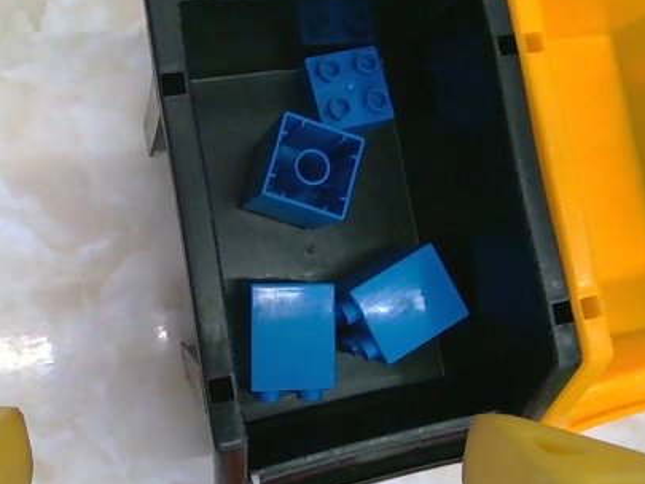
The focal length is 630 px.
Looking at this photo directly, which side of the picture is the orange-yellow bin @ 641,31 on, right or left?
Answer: right
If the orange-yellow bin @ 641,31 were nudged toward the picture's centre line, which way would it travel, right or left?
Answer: left
